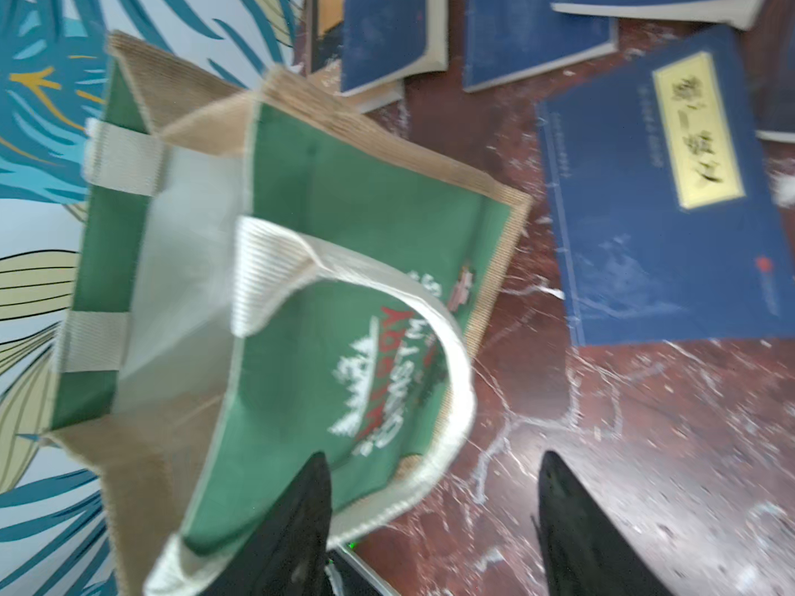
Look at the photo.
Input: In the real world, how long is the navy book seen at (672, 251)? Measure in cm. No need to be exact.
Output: 18 cm.
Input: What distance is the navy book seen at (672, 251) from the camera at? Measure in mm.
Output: 248 mm.
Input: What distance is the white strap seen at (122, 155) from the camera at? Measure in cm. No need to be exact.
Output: 23 cm.
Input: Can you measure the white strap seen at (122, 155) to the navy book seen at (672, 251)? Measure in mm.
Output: 353 mm.
